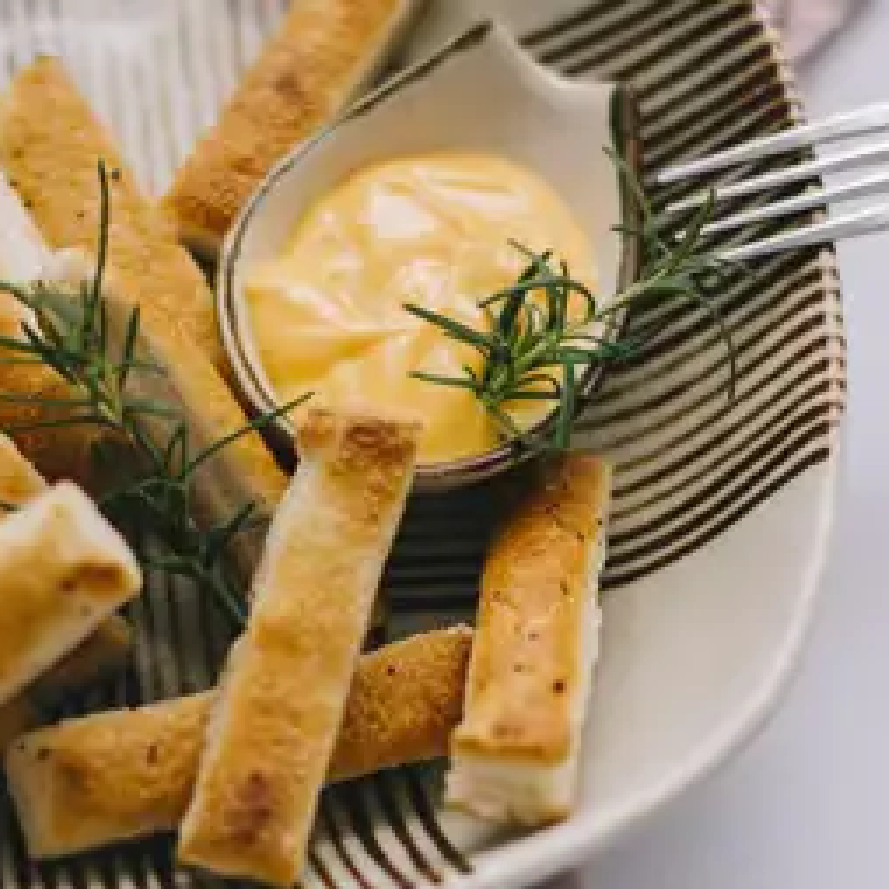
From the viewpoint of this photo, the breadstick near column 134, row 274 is 54.8cm away.
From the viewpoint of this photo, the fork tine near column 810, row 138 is 55.7cm away.
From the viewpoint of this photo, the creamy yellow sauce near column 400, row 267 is 54.9cm away.
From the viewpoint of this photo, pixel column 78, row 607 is 48.9cm away.
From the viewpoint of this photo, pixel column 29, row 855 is 50.7cm away.
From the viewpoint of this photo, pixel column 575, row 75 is 58.8cm away.
